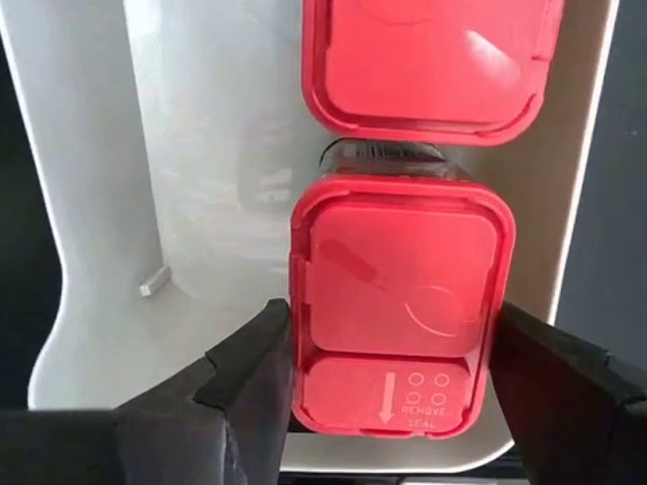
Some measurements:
<question>Tell me which of the red packet at (399,303) and the white-looking tray at (89,202) sits nearer to the lens.</question>
<answer>The red packet.</answer>
<question>Depth check: which is nearer the camera, the spot at (465,160) or the spot at (479,187)?</question>
<answer>The spot at (479,187).</answer>
<question>Please identify which of the spot at (485,253) and the spot at (31,202) is nearest the camera.</question>
<answer>The spot at (485,253).</answer>
<question>Depth-wise, the spot at (192,321) or the spot at (10,298): which comes first?</question>
<answer>The spot at (192,321).</answer>
